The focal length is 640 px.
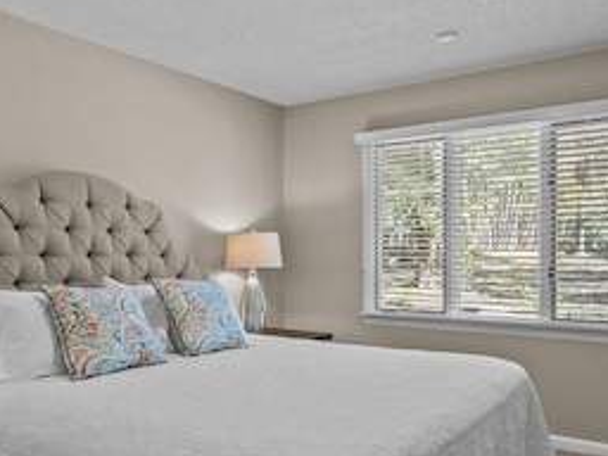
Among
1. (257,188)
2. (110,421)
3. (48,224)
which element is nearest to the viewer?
(110,421)

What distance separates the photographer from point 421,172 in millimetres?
4540

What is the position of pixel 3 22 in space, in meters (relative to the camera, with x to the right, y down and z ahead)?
(-1.53, -1.04, 3.19)

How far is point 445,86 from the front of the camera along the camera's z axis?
14.6 ft

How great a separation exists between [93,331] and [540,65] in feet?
10.2

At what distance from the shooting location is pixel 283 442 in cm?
171

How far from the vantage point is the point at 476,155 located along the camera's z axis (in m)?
4.31

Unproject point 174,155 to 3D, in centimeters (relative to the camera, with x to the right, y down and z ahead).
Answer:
(-86, -47, 417)

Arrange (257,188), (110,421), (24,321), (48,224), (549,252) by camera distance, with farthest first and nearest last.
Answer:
(257,188)
(549,252)
(48,224)
(24,321)
(110,421)

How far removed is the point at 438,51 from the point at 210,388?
2517 mm

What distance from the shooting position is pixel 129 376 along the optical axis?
255cm

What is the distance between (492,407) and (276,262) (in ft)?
7.44

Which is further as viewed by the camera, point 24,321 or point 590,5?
point 590,5

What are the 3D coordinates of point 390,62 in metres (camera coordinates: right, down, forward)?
(0.54, -1.04, 4.09)

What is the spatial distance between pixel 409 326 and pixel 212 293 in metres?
1.71

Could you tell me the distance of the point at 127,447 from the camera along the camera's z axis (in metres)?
1.70

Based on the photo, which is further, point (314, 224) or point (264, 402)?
point (314, 224)

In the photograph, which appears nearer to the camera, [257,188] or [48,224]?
[48,224]

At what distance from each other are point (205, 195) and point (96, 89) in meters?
1.08

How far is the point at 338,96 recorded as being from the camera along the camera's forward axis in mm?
4891

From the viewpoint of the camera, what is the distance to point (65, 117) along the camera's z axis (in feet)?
11.4

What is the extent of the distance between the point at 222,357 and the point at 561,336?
217 centimetres

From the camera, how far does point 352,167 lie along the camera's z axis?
484 centimetres
